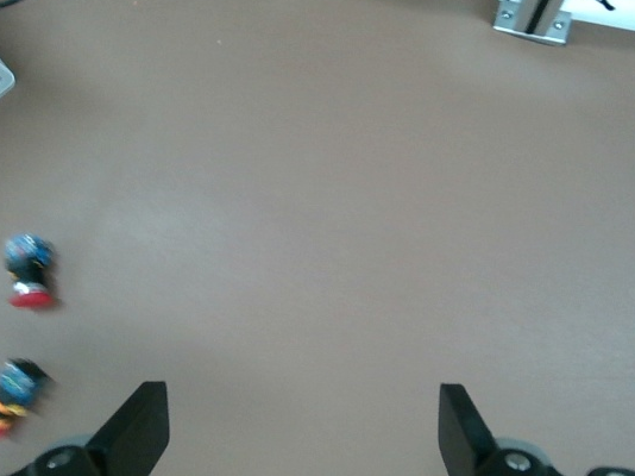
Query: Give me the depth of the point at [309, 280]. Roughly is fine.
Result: 49cm.
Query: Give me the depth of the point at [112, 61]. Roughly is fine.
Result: 59cm.
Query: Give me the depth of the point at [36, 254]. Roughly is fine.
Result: 52cm.
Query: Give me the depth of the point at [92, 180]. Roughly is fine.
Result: 55cm.
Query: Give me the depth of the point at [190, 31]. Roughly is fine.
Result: 58cm.
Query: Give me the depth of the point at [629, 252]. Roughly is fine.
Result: 45cm.
